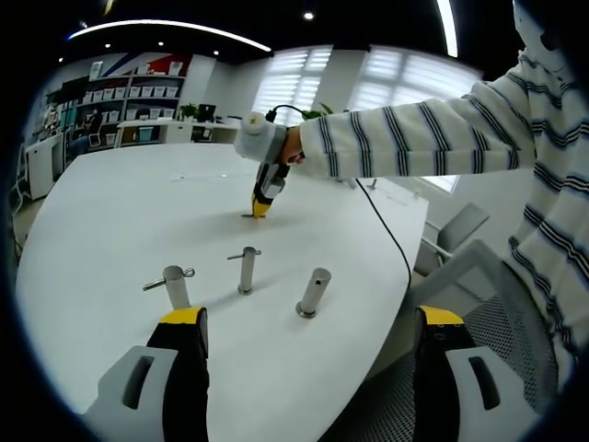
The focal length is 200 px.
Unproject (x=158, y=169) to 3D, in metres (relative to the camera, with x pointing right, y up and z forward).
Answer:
(-0.460, 0.172, 0.455)

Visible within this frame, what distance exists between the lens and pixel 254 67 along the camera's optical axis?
345.4cm

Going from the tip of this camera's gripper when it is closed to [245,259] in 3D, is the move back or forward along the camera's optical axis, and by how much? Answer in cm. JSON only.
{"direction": "forward", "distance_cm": 7.9}

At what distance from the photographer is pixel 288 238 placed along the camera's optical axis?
355 mm

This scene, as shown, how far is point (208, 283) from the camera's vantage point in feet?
0.695

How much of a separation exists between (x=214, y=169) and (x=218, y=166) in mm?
50

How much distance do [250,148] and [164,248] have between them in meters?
0.198

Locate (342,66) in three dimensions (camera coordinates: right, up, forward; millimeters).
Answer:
(550, 2488, 2274)

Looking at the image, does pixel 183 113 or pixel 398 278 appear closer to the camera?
pixel 398 278

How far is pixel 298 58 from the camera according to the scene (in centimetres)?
275.3

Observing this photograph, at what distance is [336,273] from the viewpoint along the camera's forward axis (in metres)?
0.308

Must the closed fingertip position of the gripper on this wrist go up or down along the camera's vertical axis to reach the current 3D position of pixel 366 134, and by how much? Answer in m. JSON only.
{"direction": "up", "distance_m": 0.181}

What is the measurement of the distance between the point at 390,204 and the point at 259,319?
2.756 ft

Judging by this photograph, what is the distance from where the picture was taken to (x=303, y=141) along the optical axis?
0.887 feet

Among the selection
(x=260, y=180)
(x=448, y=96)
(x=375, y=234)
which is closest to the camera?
(x=260, y=180)

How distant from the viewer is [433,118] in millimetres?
193

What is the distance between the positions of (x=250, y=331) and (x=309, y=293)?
0.251 ft

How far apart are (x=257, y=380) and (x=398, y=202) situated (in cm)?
106.2

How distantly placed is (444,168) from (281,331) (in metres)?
0.294

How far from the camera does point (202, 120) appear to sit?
2.780 meters

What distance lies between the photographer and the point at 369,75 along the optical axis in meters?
2.090

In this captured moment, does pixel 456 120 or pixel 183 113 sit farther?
pixel 183 113

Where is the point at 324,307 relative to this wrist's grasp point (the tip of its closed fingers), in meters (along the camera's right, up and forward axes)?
(0.018, -0.048, 0.123)

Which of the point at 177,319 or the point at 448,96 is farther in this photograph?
the point at 448,96

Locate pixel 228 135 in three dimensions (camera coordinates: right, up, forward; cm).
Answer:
(-134.9, 153.3, 288.9)

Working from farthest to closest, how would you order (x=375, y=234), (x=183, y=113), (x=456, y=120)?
(x=183, y=113) > (x=375, y=234) > (x=456, y=120)

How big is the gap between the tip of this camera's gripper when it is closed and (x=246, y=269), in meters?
0.112
